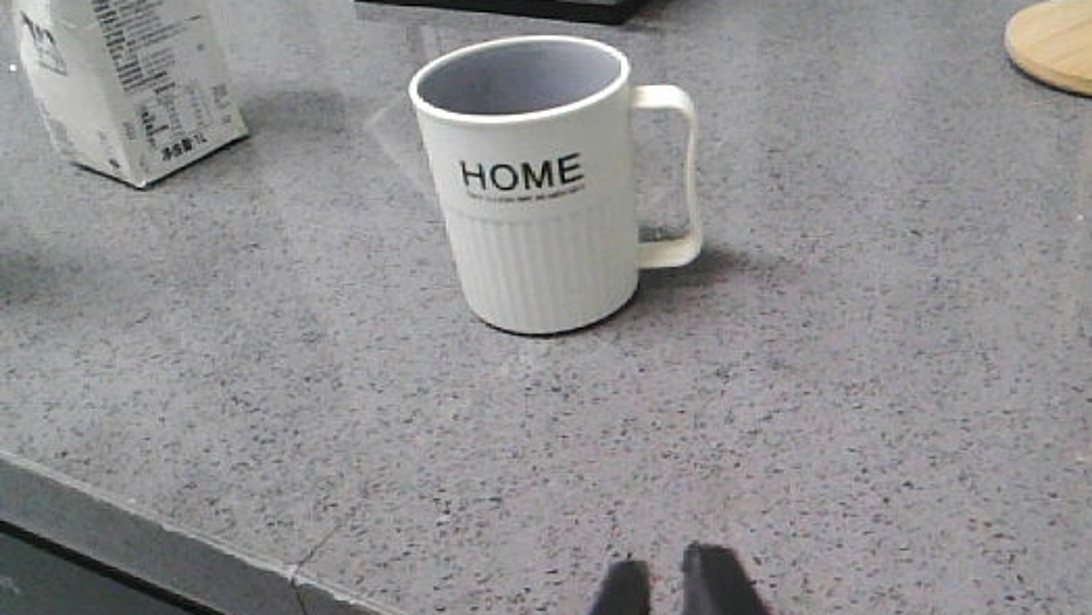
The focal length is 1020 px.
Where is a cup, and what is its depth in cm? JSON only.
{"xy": [530, 149], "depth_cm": 34.7}
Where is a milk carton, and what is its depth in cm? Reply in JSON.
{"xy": [117, 42], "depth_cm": 50.5}
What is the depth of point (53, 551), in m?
0.421
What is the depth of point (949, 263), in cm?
42.8
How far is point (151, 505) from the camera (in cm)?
34.1
